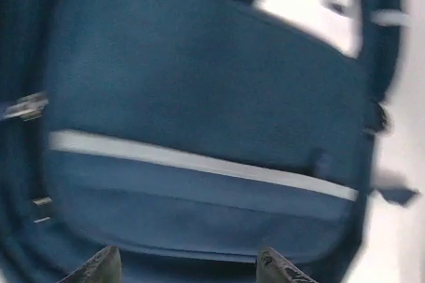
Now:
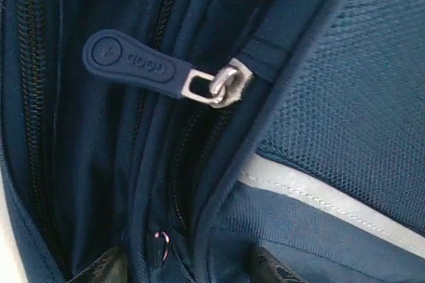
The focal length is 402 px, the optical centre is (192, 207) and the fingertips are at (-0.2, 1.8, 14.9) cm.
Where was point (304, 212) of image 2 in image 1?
[129, 165]
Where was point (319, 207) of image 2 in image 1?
[137, 159]
